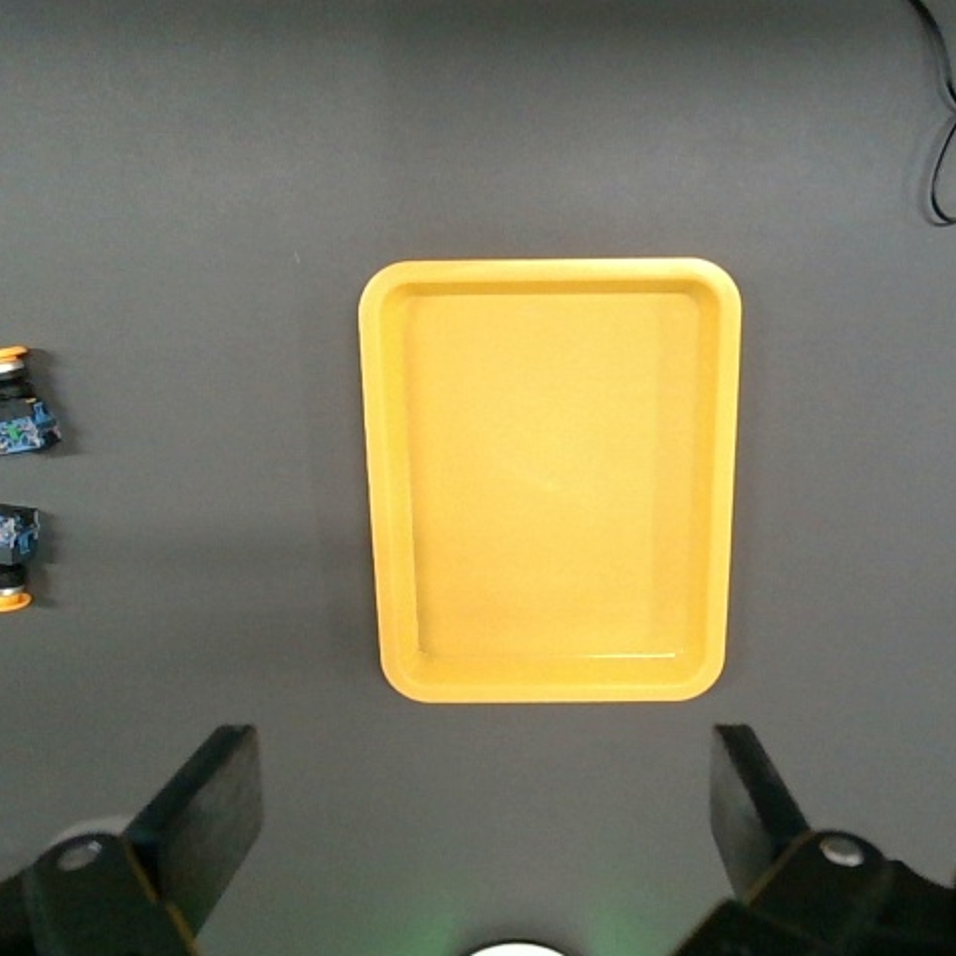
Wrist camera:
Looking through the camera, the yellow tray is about 58.6 cm away.
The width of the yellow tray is 26.5 cm.
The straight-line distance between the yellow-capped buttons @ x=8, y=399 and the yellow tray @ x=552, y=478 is 40.5 cm.
